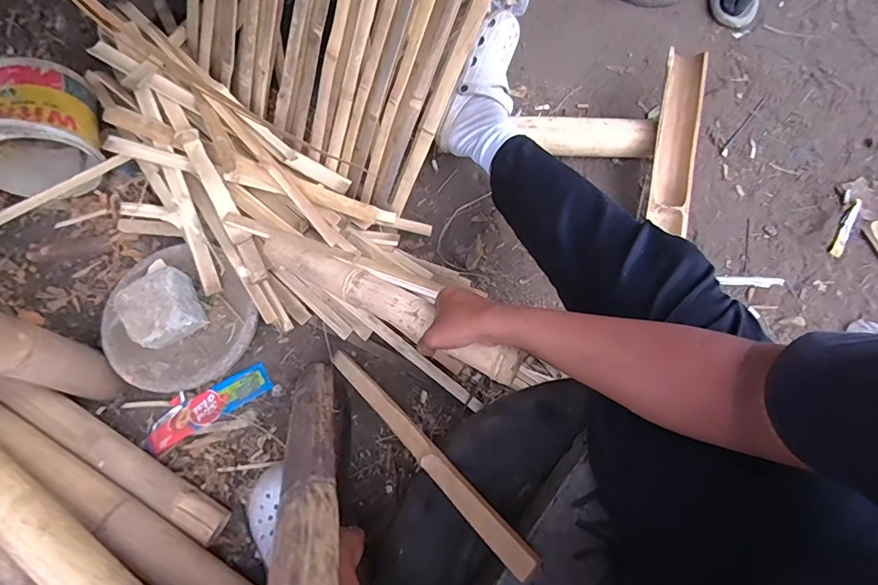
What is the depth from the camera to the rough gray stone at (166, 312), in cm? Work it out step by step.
Opposite edges: (123, 326), (195, 289)
True size across the line of sight ≈ 13.4 cm
Size in pixels = √((195 - 123)² + (326 - 289)²) = 81 px
Focal length ≈ 460 px
Depth = focal length · true size / size in pixels = 460 · 13.4 / 81 = 76.1 cm
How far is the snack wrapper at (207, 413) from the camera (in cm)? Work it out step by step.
Opposite edges: (144, 442), (269, 375)
True size across the line of sight ≈ 24.2 cm
Size in pixels = √((269 - 144)² + (442 - 375)²) = 142 px
Depth = focal length · true size / size in pixels = 460 · 24.2 / 142 = 78.4 cm
